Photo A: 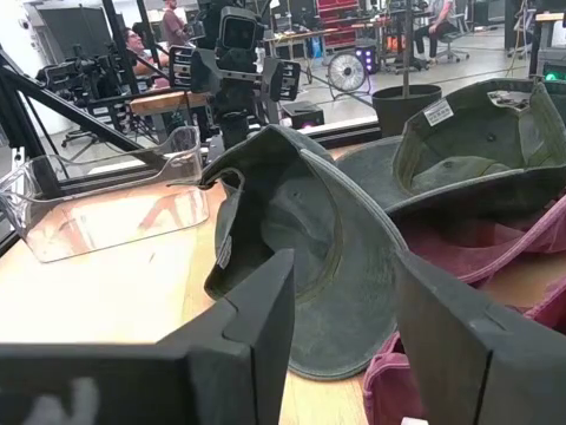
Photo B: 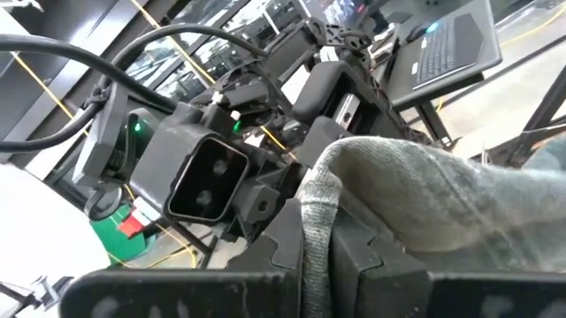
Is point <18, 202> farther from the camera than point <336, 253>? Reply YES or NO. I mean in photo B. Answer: YES
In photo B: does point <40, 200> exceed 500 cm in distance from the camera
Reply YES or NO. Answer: NO
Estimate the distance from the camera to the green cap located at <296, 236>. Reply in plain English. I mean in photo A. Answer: The camera sees the green cap located at <296, 236> at a depth of 39.5 cm.
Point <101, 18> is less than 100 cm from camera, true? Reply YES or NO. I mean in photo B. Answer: NO
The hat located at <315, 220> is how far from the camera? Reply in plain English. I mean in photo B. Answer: The camera is separated from the hat located at <315, 220> by 8.7 cm.
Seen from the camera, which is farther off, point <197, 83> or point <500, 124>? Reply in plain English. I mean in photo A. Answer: Of point <197, 83> and point <500, 124>, the one with the larger depth is point <197, 83>.
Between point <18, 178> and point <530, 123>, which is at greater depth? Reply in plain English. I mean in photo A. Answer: Comparing point <18, 178> with point <530, 123>, the object at greater depth is point <18, 178>.
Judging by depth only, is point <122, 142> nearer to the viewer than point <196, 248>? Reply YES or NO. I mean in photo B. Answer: YES
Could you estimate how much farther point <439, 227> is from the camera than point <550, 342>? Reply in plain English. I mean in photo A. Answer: From the viewpoint, point <439, 227> is farther than point <550, 342> by approximately 34.4 cm.
